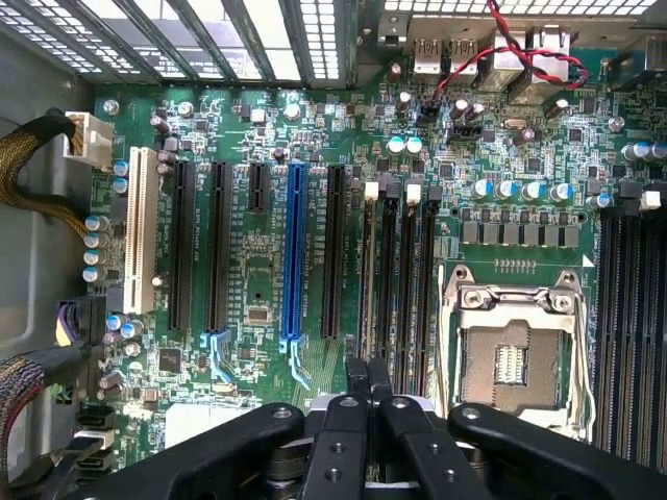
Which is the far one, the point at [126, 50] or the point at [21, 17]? the point at [126, 50]
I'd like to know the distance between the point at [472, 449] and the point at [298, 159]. roughly 16 cm
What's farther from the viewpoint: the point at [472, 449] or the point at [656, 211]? The point at [656, 211] is more distant.
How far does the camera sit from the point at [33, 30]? The point at [33, 30] sits about 17 cm away.
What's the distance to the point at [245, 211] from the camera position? The point at [245, 211] sits about 22 cm away.
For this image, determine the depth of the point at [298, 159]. Approximately 22 cm.
